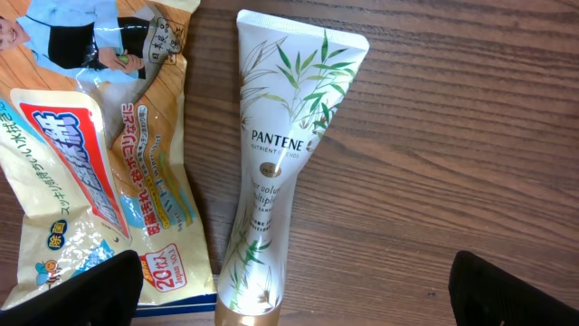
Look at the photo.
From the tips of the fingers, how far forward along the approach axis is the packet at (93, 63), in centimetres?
7.4 centimetres

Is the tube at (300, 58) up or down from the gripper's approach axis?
up

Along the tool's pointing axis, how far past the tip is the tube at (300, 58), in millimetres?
102 millimetres

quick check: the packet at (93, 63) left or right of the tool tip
left

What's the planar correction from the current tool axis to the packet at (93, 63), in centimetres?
9.3 centimetres left / 5.4 centimetres up

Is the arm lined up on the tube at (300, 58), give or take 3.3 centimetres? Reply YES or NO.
NO

